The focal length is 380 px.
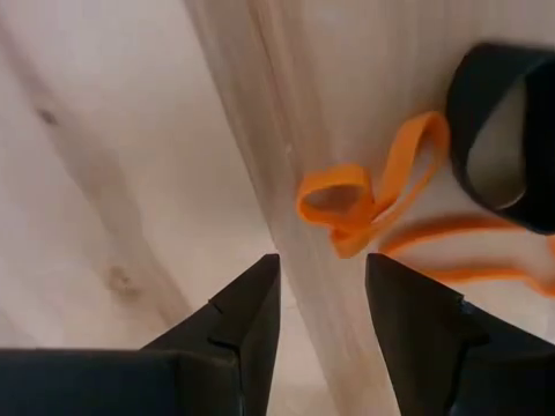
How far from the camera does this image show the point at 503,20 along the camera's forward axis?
94 mm

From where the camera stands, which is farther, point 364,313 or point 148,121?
point 364,313

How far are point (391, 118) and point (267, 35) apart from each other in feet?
0.13

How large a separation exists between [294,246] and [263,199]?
2.0 centimetres

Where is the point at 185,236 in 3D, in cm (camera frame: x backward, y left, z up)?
(-11.9, 2.9, -0.9)

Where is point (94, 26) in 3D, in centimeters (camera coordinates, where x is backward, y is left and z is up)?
(-9.0, 4.4, 4.3)

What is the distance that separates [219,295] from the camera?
0.08 m

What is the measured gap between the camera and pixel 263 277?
88 mm

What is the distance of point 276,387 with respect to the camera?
0.15 metres

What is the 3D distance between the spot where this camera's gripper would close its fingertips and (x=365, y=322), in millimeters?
45

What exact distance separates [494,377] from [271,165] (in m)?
0.08

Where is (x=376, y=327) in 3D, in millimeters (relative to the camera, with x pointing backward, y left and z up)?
(-96, -26, -31)

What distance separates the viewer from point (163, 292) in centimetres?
12.8

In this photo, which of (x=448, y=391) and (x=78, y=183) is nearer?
(x=448, y=391)

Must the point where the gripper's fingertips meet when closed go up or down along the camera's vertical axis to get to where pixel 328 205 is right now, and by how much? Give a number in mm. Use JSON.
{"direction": "up", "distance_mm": 21}

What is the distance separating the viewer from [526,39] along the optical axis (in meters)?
0.10

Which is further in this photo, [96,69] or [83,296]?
[83,296]

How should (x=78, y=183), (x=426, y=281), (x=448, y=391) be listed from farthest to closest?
(x=78, y=183), (x=426, y=281), (x=448, y=391)

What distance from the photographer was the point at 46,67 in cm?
9.4

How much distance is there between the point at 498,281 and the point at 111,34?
0.15m

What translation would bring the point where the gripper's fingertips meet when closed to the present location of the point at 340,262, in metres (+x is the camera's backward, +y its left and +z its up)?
(-0.018, -0.008, 0.001)

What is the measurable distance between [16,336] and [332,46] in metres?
0.14

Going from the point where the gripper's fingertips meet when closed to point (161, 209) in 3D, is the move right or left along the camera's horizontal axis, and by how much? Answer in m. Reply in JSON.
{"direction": "left", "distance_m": 0.048}

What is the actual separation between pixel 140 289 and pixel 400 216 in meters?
0.09

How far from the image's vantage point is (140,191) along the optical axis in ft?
0.36

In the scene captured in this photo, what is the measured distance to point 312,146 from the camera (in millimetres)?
107

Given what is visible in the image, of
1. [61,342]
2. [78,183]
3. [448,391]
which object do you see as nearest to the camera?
[448,391]
